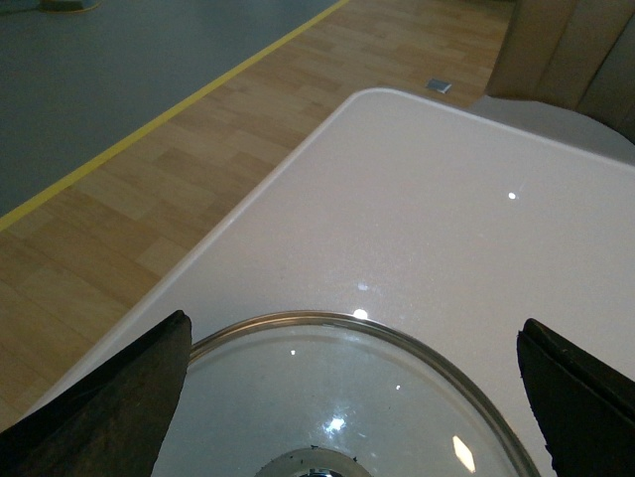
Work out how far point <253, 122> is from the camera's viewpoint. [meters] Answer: 1.775 meters
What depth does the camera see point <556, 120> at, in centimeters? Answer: 102.2 centimeters
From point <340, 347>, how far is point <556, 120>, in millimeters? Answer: 1054 millimeters
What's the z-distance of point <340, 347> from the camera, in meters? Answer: 0.253 meters
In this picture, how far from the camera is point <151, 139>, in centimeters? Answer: 165.2 centimeters
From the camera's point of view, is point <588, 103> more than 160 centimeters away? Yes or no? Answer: no
